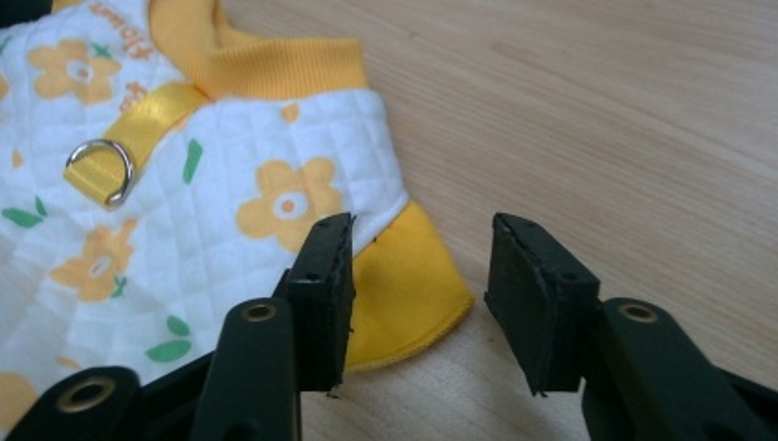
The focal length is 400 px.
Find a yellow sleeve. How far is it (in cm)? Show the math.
Position in the image: (404, 280)
Edges: (361, 253), (421, 348)
Apparent size = √((421 - 361)² + (348 - 253)²) = 112 px
Real size ≈ 3.0 cm
Depth = focal length × real size / apparent size = 400 × 3.0 / 112 = 10.7 cm
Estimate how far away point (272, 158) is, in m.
0.128
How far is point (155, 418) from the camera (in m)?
0.059
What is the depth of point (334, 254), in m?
0.078
